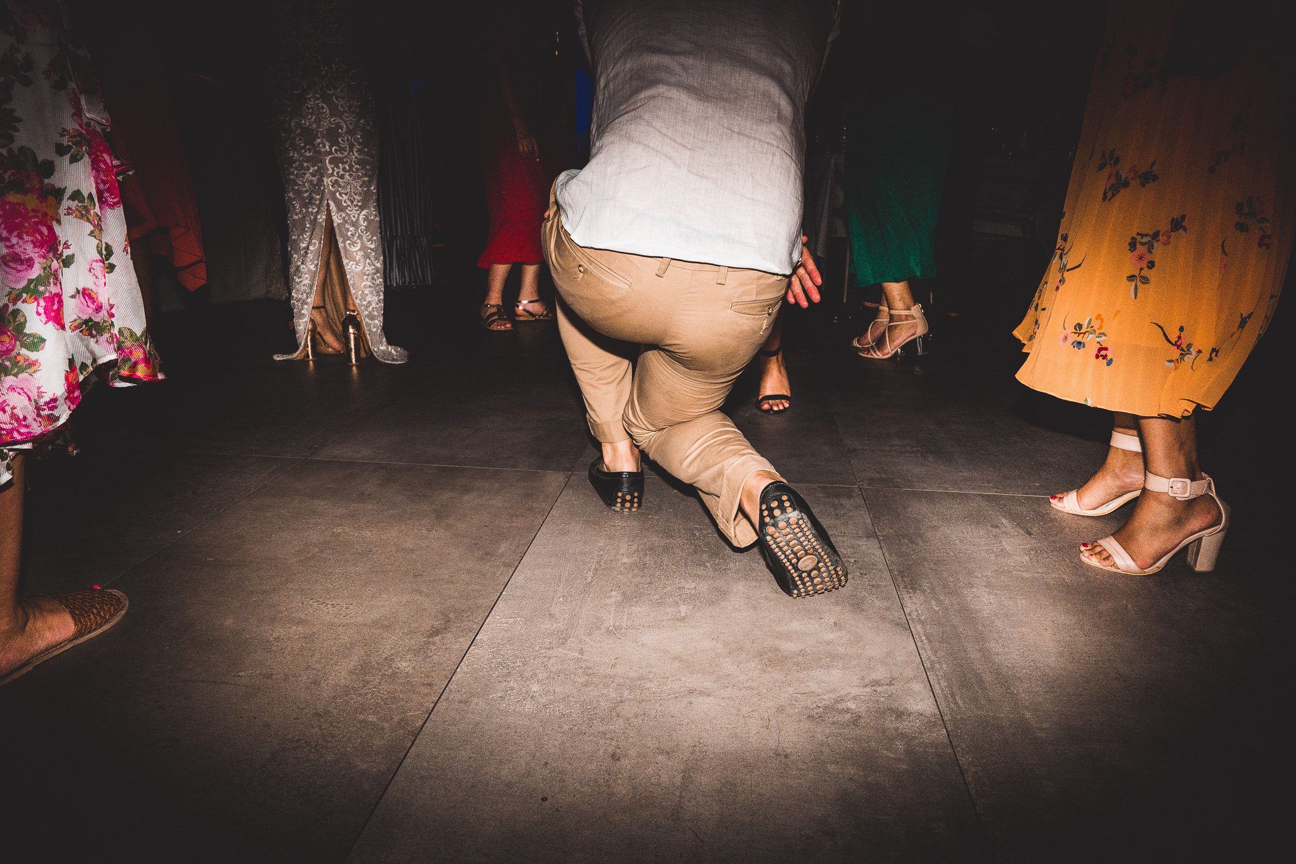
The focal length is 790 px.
Q: Measure the width of the black loafer at [797, 544] from the image. Measure in centimetres.
A: Probably around 10 cm.
Q: Tell me the width of the khaki trousers in the real world. Measure in centimetres.
A: 37 cm wide.
Q: How much distance separates the camera from the black loafer at [797, 544] in centimetres?
A: Depth: 117 cm.
